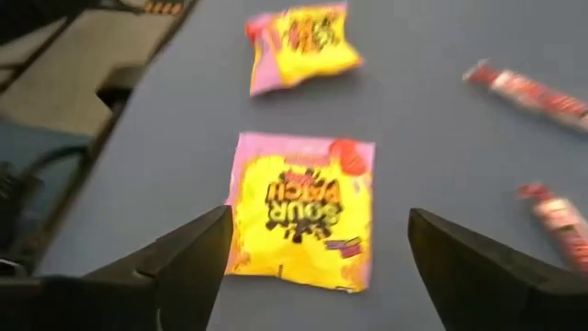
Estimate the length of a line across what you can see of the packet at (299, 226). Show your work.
Actual size: about 7.9 cm
Edges: (295, 281), (306, 138)
Apparent size = sqrt((306 - 295)^2 + (281 - 138)^2) = 143 px
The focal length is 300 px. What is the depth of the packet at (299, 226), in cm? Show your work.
Depth = focal length * actual size / apparent size = 300 * 7.9 / 143 = 16.6 cm
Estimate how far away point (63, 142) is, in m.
0.197
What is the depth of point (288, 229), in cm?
14.4
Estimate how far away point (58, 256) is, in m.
0.155
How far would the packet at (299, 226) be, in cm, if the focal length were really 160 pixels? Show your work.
Depth = focal length * actual size / apparent size = 160 * 7.9 / 143 = 8.8 cm
